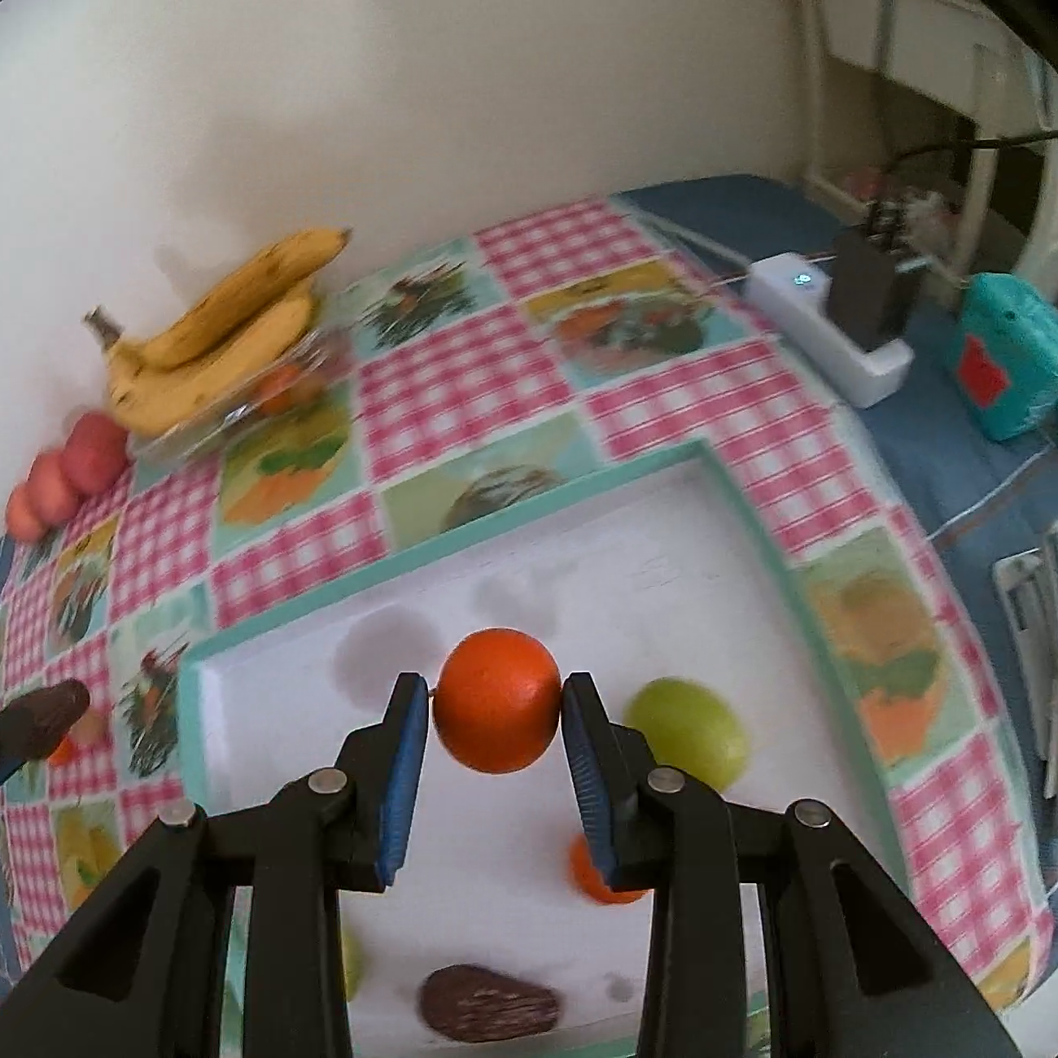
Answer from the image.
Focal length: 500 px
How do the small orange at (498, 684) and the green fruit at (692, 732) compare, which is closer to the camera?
Out of the small orange at (498, 684) and the green fruit at (692, 732), closest to the camera is the small orange.

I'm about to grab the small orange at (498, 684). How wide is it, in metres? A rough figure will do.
A grasp on the small orange at (498, 684) requires a jaw opening of about 0.03 metres.

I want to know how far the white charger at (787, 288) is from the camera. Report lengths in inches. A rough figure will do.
The camera is separated from the white charger at (787, 288) by 9 inches.

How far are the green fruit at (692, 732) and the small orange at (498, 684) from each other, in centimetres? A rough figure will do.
From the green fruit at (692, 732) to the small orange at (498, 684) it is 9 centimetres.

